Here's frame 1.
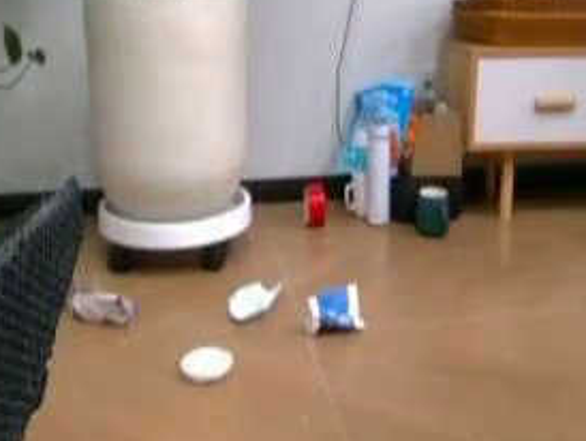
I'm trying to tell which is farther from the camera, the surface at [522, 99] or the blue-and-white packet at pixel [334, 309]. surface at [522, 99]
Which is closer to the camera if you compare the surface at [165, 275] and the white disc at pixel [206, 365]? white disc at pixel [206, 365]
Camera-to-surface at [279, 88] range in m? 2.11
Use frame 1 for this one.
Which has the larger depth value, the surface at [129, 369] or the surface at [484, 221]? surface at [484, 221]
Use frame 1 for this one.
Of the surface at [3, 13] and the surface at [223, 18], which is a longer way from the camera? surface at [3, 13]
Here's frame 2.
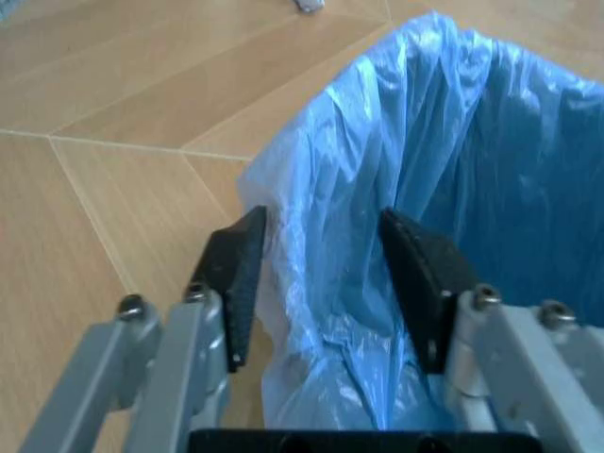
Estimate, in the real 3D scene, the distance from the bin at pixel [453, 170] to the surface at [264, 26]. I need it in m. 0.53
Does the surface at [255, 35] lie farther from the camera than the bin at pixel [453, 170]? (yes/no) Yes
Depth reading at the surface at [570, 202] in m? 0.20
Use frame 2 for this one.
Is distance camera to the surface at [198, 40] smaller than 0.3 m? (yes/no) No
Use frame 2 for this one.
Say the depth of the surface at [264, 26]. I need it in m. 0.63
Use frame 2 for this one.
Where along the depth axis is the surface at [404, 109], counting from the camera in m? 0.19
